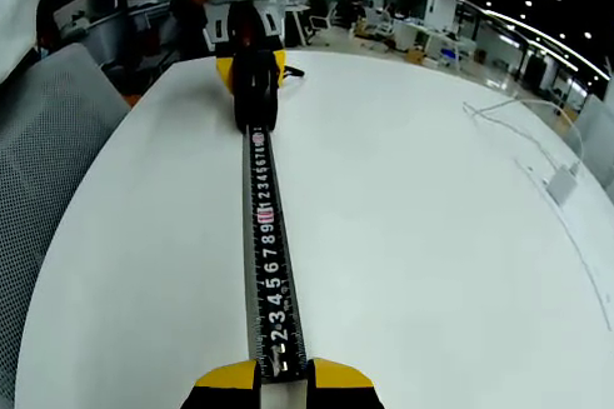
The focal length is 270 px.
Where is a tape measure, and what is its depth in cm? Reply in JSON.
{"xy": [279, 352], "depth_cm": 11.7}
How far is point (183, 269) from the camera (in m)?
0.157
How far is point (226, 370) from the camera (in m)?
0.088
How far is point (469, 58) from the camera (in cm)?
315.4
